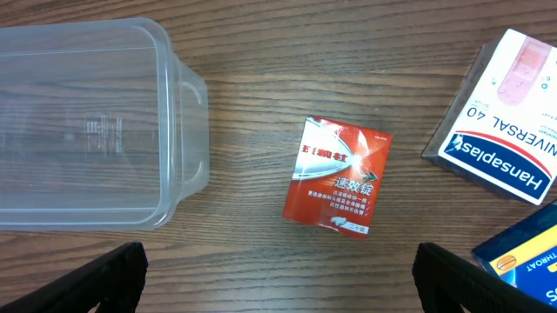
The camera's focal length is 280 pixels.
Which side of the photo is the bandage box at (492, 143) not on, left or right?
left
Would shoving the bandage box at (492, 143) leftward bring it closer to the middle of the picture?
yes
